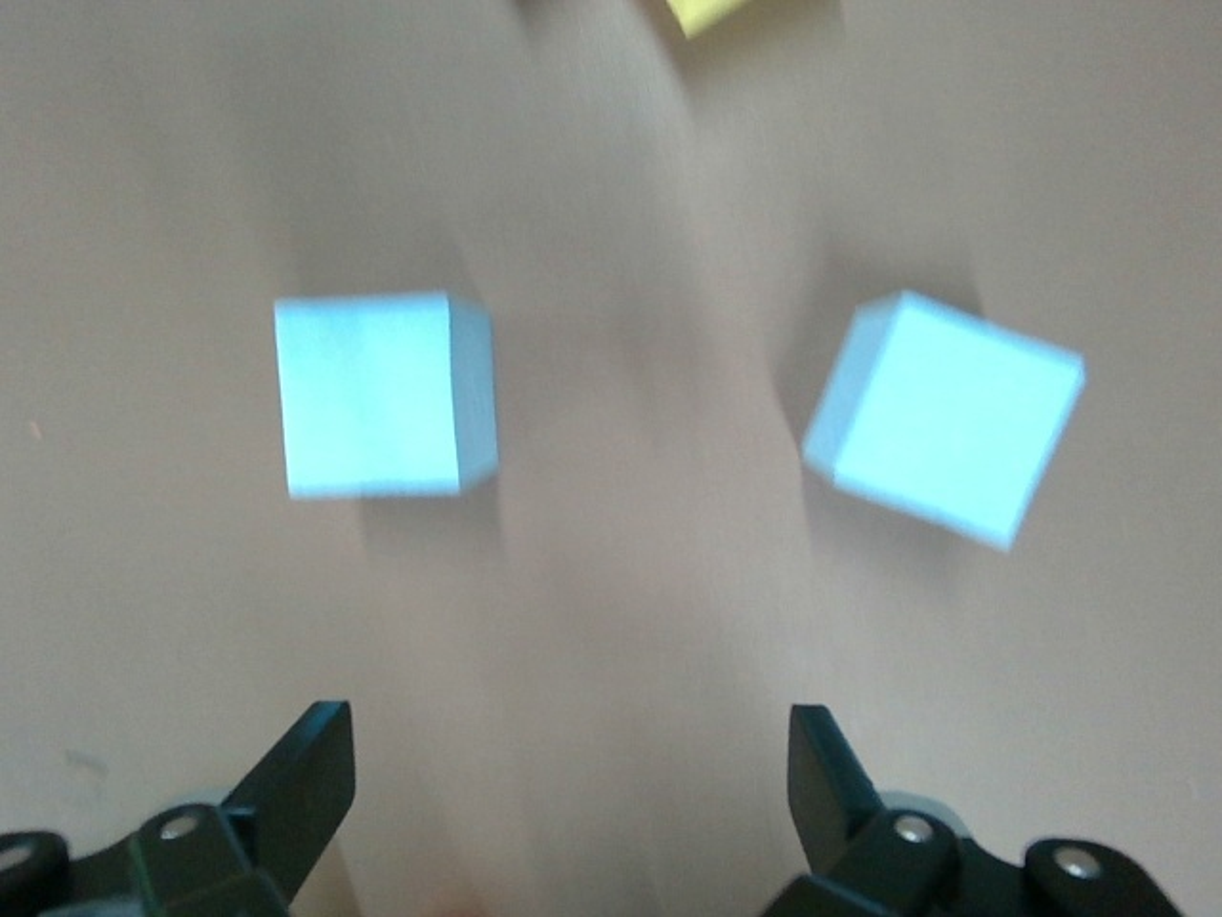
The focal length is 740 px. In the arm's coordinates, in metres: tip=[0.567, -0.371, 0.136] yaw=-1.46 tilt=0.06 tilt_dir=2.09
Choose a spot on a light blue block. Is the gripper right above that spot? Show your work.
Light blue block: at (944, 409)
Spot straight below the gripper: (610, 579)
Gap right in the image ≈ 0.108 m
Gap up in the image ≈ 0.070 m
Image right, in the arm's axes = (cos(yaw), sin(yaw)) = (cos(-1.46), sin(-1.46)) = (0.111, -0.994)
Image up, in the arm's axes = (-sin(yaw), cos(yaw)) = (0.994, 0.111)
Move = gap right · image right + gap up · image up = 0.108 · (0.111, -0.994) + 0.070 · (0.994, 0.111) = (0.082, -0.100) m
Target = tip + move = (0.567, -0.371) + (0.082, -0.100) = (0.649, -0.471) m
Length of the move = √(0.082² + (-0.100)²) = 0.129 m
Lined up (within 0.02 m)? 0.129 ≥ 0.02, so no
